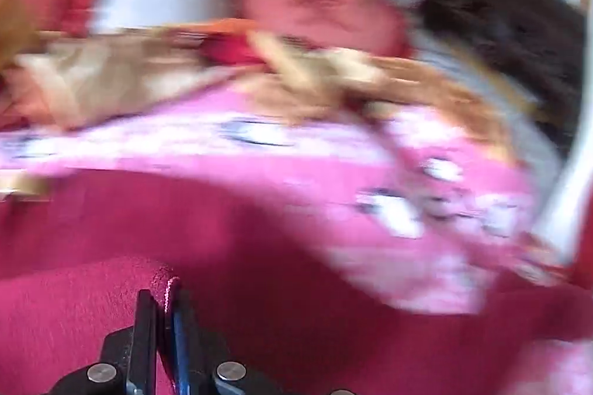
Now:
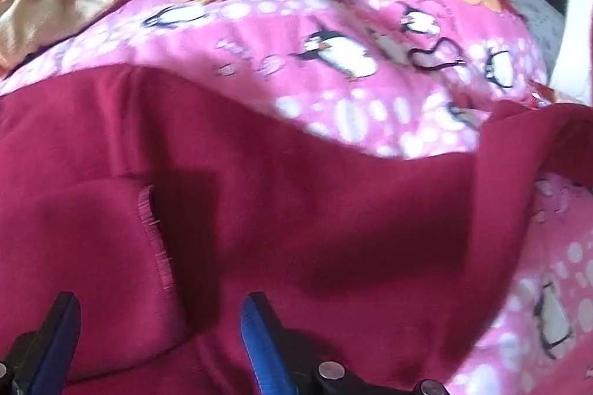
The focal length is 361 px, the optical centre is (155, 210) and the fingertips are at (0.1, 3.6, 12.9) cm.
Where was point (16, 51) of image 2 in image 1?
[81, 112]
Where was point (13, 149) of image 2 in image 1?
[94, 239]
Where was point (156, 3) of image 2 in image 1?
[229, 109]
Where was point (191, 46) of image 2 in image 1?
[266, 178]
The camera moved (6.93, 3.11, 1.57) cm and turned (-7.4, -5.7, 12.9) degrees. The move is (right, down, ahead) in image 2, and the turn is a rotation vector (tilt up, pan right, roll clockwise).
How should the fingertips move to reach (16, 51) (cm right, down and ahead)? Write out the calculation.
Match in image 1: (81, 112)
Lens distortion: too large to triangulate
Estimated depth ≈ 27.7 cm
Right of the camera ≈ -12.2 cm
Down from the camera ≈ -14.0 cm
Offset = (right, down, depth) - fingertips = (-12.2, -14.0, 27.7) - (0.1, 3.6, 12.9) = (-12.3, -17.6, 14.8) cm
Between the fingers? no
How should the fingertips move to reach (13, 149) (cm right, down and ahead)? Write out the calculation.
Match in image 1: (94, 239)
Lens distortion: small
Without the rotation = (94, 239) rotated by (7.4, 5.7, -12.9) degrees = (133, 201)
Disparity in x = 133 - 13 = 120 px
Pixels from centre = 133 - 155 = -22 px
Depth = (focal length · move right - pixels from centre · move ahead) / disparity = (361 · 6.93 - (-22) · 1.57) / 120 = (2501.73 - (-34.54)) / 120 = 2536.27 / 120 = 21.1 cm
Right of the camera ≈ -8.8 cm
Down from the camera ≈ -3.8 cm
Offset = (right, down, depth) - fingertips = (-8.8, -3.8, 21.1) - (0.1, 3.6, 12.9) = (-8.9, -7.4, 8.2) cm
Between the fingers? no
